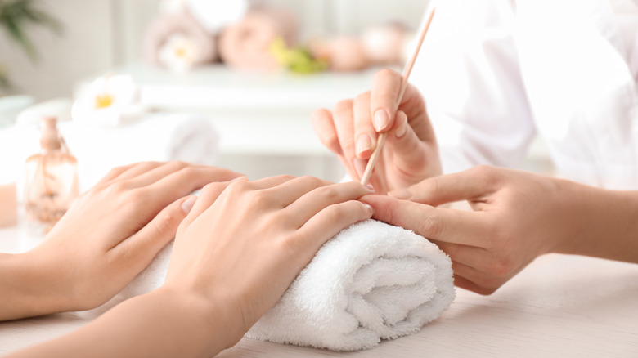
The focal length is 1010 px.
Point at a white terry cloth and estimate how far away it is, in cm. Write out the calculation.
Location: (348, 291)
Edges: (113, 303), (451, 281)
Span in the image = √((451 - 113)² + (303 - 281)²) = 339 px
Real span ≈ 22.9 cm
Distance = focal length × real span / span in the image = 1010 × 22.9 / 339 = 68.2 cm
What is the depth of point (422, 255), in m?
0.704
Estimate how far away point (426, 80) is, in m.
1.167
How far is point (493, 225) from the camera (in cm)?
73.1
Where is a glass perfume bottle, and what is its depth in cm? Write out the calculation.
Location: (49, 180)
Edges: (42, 234), (56, 119)
Span in the image = √((56 - 42)² + (234 - 119)²) = 116 px
Real span ≈ 10.8 cm
Distance = focal length × real span / span in the image = 1010 × 10.8 / 116 = 94.0 cm
